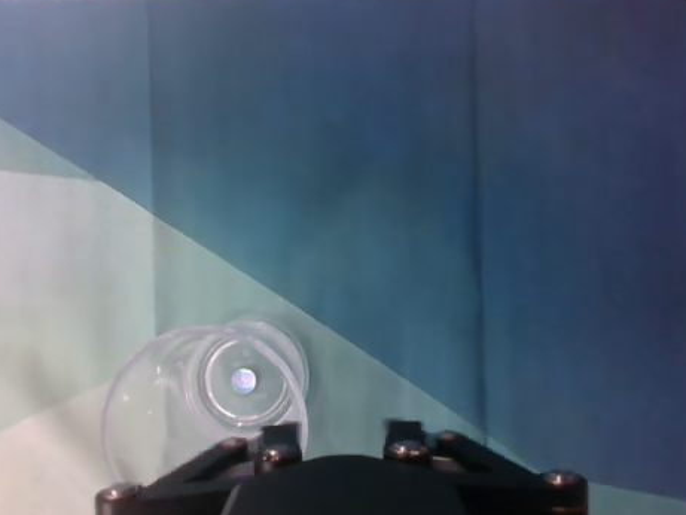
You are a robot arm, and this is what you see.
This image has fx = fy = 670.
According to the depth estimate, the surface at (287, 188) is 42.1cm from the camera.
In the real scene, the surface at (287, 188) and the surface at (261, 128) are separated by 4.1cm, point to point.
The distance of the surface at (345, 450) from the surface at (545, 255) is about 17.4cm.
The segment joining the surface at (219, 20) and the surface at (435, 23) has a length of 13.6cm.
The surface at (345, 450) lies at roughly 42.0cm from the camera.
